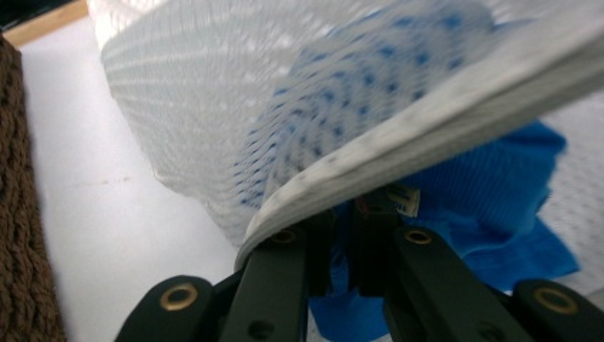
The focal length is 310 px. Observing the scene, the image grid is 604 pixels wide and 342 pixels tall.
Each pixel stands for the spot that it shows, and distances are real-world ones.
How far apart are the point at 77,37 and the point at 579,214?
14.50 inches

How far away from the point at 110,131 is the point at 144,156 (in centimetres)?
3.6

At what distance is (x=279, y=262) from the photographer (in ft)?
0.21

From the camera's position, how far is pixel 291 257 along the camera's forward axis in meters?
0.07

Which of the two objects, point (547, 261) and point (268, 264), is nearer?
point (268, 264)

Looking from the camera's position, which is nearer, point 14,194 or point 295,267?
point 295,267

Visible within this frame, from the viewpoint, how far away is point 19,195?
0.575 feet

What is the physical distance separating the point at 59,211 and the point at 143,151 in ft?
0.20

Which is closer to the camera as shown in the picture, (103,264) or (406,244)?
(406,244)

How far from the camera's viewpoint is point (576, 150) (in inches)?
6.61

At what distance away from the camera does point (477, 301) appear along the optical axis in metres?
0.05

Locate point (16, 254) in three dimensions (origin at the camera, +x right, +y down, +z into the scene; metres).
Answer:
(-0.140, 0.041, 0.151)

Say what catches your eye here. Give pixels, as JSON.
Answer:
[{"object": "hem", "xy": [399, 151]}, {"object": "mesh", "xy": [215, 107]}]

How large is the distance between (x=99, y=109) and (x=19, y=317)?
14.0 centimetres

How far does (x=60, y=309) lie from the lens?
0.528 ft

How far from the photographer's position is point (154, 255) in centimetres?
16.9

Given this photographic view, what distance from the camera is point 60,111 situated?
0.731ft

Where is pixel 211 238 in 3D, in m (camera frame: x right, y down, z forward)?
(-0.050, 0.037, 0.169)
